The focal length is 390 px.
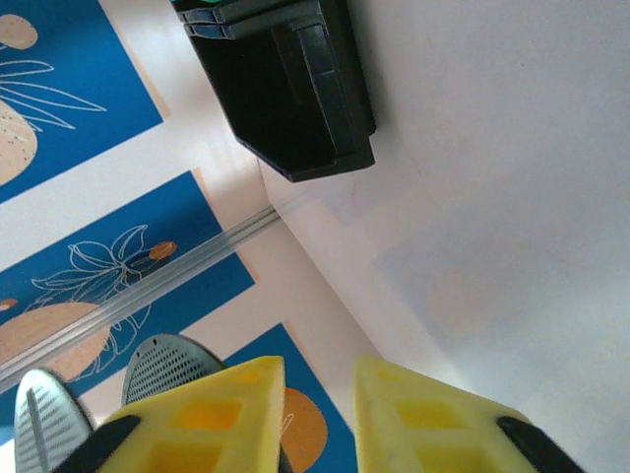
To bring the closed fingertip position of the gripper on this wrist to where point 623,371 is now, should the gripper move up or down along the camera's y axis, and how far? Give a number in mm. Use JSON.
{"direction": "down", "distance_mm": 43}

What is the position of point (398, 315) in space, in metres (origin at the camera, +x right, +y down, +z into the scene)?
(0.116, 0.108, 0.529)

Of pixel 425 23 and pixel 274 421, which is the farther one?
pixel 425 23

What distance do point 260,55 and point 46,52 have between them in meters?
0.25

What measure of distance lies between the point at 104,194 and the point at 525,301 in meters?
0.61

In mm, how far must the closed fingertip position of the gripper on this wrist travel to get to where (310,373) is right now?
760

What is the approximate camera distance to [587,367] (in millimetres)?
243

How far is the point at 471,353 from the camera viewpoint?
38.4cm

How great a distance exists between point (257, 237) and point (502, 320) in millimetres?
708

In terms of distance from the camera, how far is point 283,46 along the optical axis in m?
0.37

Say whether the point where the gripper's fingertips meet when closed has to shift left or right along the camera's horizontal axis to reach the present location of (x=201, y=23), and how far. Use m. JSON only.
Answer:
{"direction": "left", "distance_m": 0.085}

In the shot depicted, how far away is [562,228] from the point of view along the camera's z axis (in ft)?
0.66

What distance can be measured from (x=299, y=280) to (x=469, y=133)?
705mm

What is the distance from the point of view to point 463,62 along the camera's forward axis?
0.648 ft

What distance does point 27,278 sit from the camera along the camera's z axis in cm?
66.7

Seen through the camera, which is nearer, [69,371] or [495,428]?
[495,428]

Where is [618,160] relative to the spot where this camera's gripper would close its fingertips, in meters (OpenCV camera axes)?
(0.123, -0.065, 0.062)

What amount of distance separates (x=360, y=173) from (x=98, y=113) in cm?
37.0

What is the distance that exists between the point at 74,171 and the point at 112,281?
12.95 inches

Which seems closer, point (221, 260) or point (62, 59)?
point (62, 59)

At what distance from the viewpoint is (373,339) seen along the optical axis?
2.452 feet

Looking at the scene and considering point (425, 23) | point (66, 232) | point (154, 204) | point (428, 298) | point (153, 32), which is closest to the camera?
point (425, 23)

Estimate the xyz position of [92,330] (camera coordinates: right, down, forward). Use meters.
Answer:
(-0.495, 0.210, 0.859)

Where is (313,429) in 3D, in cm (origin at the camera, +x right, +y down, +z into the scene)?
(0.1, 38.2, 76.5)

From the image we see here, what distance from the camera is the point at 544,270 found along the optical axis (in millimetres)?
229

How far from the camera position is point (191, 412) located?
0.07m

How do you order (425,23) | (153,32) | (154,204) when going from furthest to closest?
(154,204), (153,32), (425,23)
